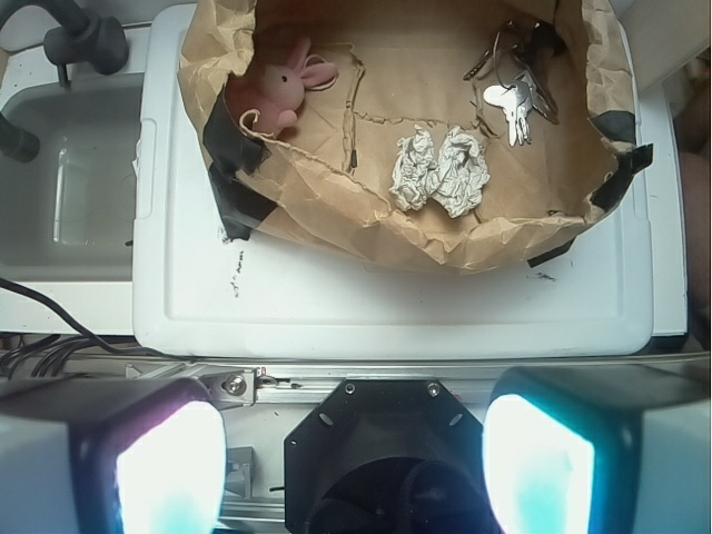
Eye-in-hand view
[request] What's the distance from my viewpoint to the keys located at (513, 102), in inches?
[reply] 11.1 in
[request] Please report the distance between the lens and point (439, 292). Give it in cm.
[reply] 27.3 cm
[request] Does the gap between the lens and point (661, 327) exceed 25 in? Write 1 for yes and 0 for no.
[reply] 0
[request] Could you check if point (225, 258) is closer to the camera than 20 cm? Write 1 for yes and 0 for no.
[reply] 0
